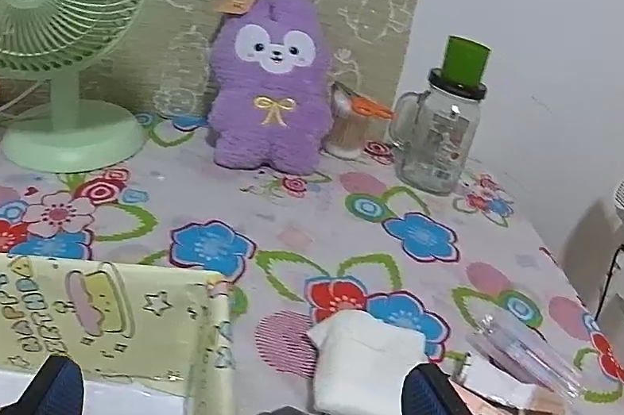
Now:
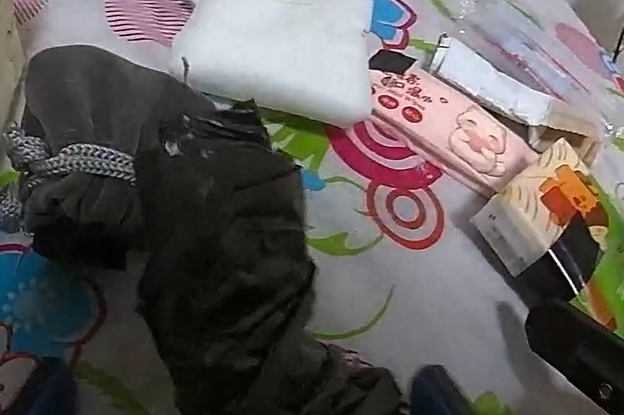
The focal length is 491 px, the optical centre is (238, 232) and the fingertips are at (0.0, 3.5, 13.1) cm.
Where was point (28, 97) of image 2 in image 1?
out of view
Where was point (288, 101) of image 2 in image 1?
out of view
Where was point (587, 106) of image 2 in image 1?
[559, 386]
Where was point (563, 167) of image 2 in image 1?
out of view
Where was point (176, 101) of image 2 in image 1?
out of view
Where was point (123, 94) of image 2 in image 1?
out of view
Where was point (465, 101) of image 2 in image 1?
[479, 401]
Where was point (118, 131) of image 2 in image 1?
out of view
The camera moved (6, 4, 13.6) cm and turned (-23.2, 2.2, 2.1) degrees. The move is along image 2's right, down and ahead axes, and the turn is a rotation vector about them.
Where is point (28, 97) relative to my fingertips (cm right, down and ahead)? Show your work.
Match in image 1: out of view, so can't triangulate
Depth by eye ≈ 11.9 cm
Right of the camera ≈ -5.6 cm
Down from the camera ≈ -3.6 cm
From the fingertips = (right, down, depth) - fingertips = (-5.6, -3.6, 11.9) - (0.0, 3.5, 13.1) = (-5.6, -7.1, -1.2) cm
Between the fingers? no
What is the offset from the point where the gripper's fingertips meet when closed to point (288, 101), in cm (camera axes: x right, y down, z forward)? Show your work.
Match in image 1: out of view, so can't triangulate
Depth by eye ≈ 16.2 cm
Right of the camera ≈ 1.7 cm
Down from the camera ≈ -4.5 cm
From the fingertips = (right, down, depth) - fingertips = (1.7, -4.5, 16.2) - (0.0, 3.5, 13.1) = (1.7, -8.0, 3.1) cm
Between the fingers? no
